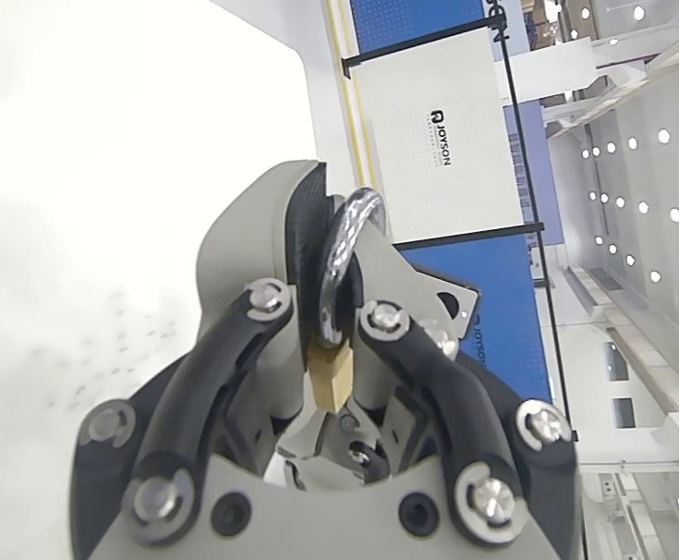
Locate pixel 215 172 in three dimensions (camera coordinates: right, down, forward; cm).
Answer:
(-13.2, -11.3, 45.7)

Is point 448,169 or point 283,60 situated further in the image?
point 448,169

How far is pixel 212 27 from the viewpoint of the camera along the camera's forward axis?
46.3 cm

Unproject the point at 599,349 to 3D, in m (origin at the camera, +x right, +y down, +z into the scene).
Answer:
(3.624, 0.975, 6.313)

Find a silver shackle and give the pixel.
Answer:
(351, 225)

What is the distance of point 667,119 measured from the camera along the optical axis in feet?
17.925

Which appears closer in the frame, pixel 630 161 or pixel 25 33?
pixel 25 33

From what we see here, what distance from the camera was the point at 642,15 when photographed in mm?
5092

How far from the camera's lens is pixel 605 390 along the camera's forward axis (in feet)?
20.320

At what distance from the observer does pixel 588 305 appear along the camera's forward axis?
267.12 inches

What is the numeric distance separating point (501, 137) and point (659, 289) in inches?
203.92

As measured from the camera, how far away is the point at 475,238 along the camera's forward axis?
10.549 feet

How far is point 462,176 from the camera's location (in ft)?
10.206

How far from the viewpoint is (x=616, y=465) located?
214.35 inches

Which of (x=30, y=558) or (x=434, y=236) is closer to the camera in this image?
(x=30, y=558)

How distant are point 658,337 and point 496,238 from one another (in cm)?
484.0

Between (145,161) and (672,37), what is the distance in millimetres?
6291

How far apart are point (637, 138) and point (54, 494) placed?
25.358 ft
